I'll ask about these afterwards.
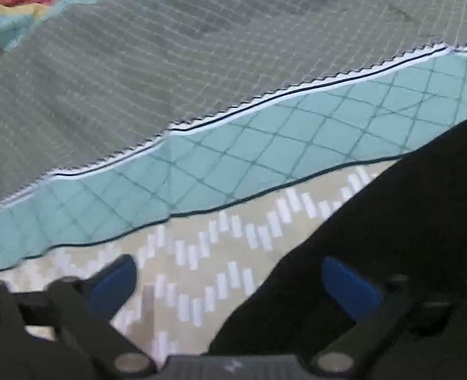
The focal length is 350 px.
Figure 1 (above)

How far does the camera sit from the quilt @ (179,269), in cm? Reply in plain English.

The camera is 18.3 centimetres from the quilt @ (179,269).

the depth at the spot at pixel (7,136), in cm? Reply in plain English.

Its depth is about 34.1 centimetres.

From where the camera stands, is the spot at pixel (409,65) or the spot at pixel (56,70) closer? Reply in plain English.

Should be the spot at pixel (409,65).

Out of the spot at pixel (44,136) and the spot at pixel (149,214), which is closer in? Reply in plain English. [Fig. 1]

the spot at pixel (149,214)

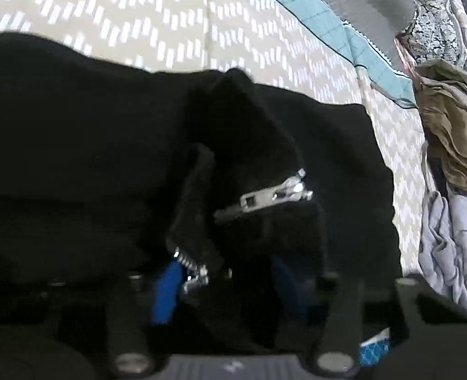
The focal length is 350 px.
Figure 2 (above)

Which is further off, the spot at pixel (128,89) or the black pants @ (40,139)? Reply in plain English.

My answer is the spot at pixel (128,89).

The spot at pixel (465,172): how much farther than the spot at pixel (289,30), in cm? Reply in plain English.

About 15.7 centimetres.

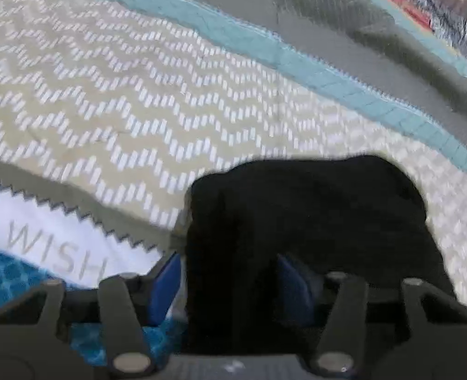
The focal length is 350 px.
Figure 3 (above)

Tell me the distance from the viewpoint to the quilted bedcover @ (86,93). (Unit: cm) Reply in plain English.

I'd estimate 26.2 centimetres.

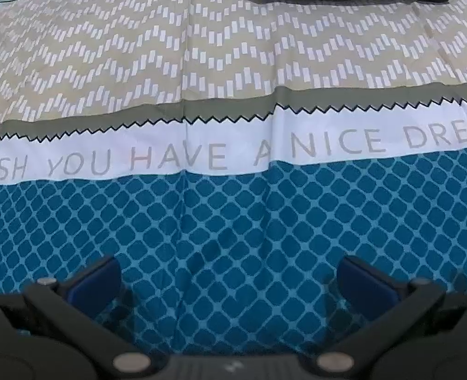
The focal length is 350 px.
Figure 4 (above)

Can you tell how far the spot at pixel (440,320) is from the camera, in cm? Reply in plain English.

I'd say 8.1 centimetres.

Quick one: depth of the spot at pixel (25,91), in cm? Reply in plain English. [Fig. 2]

I'd estimate 12.4 centimetres.

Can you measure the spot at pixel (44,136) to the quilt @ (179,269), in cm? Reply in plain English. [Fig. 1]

That's roughly 24.9 centimetres.

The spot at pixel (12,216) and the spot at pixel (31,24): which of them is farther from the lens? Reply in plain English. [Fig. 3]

The spot at pixel (31,24), I'd say.

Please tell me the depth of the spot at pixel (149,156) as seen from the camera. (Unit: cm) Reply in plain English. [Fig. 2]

16.2 centimetres.

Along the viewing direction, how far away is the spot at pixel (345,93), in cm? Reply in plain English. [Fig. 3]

It's about 47.8 centimetres away.

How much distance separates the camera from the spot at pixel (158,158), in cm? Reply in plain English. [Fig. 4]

I'd say 21.6 centimetres.

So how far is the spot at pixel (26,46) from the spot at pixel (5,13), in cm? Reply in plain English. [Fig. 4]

It's about 15.7 centimetres.

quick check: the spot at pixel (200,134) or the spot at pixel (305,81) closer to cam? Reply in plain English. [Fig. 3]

The spot at pixel (200,134) is closer.

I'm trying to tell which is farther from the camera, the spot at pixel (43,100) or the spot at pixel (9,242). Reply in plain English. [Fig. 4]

The spot at pixel (43,100) sits farther back.

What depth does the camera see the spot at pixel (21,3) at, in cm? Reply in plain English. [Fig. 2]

I'd estimate 15.1 centimetres.

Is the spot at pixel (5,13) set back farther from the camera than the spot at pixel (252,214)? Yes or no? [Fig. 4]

Yes.

